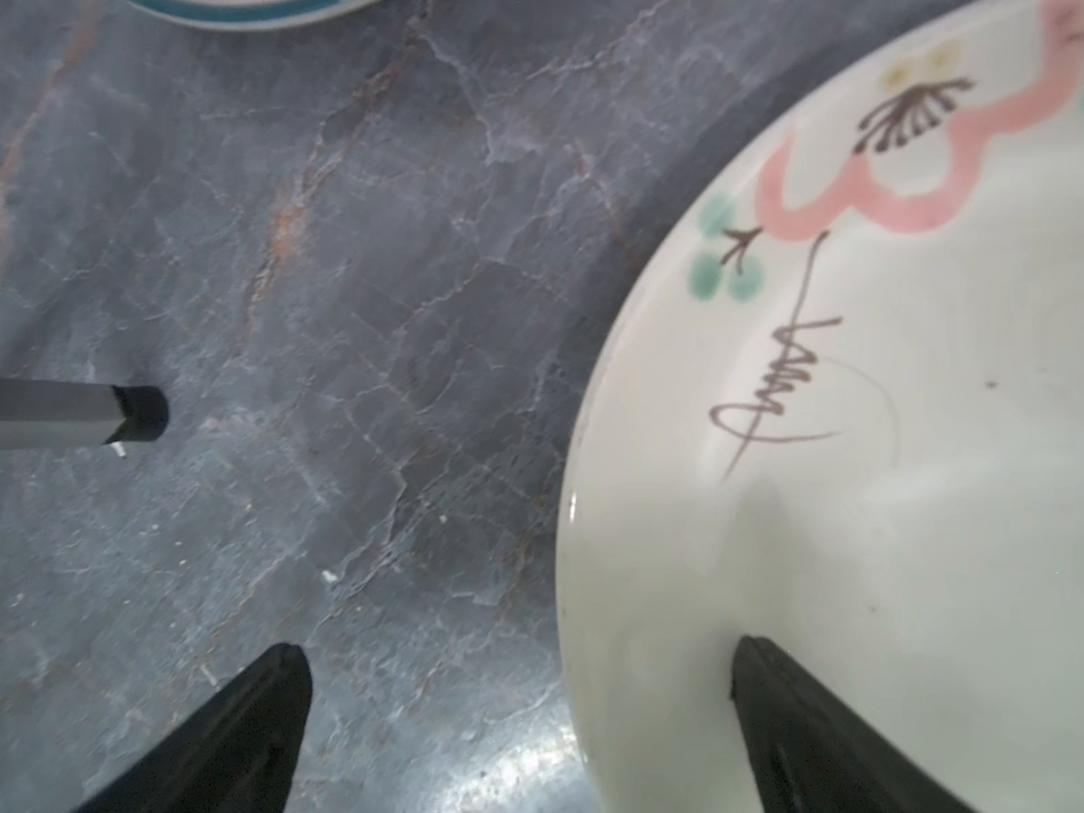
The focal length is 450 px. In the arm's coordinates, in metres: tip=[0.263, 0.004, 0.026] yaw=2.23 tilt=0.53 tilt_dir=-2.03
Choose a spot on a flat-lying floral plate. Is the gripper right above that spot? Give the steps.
Flat-lying floral plate: at (874, 469)
Spot straight below the gripper: (533, 617)
Error right in the picture ~ 0.072 m
Error up in the picture ~ 0.038 m
Picture right, in the arm's axes = (cos(yaw), sin(yaw)) = (cos(2.23), sin(2.23)) = (-0.612, 0.790)
Picture up, in the arm's axes = (-sin(yaw), cos(yaw)) = (-0.790, -0.612)
Move = error right * picture right + error up * picture up = 0.072 * (-0.612, 0.790) + 0.038 * (-0.790, -0.612) = (-0.074, 0.034) m
Goal = tip + move = (0.263, 0.004) + (-0.074, 0.034) = (0.189, 0.038) m
Distance to move = sqrt((-0.074)**2 + 0.034**2) = 0.081 m
Lined up (within 0.02 m)? 0.081 >= 0.02, so no
